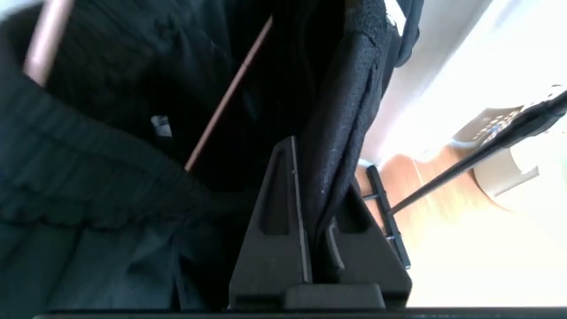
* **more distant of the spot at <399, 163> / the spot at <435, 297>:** the spot at <399, 163>
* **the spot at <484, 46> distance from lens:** 21.4 inches
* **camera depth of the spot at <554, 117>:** 12.8 inches
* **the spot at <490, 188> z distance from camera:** 40.2 inches
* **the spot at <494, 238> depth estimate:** 40.6 inches
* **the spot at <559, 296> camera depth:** 37.1 inches
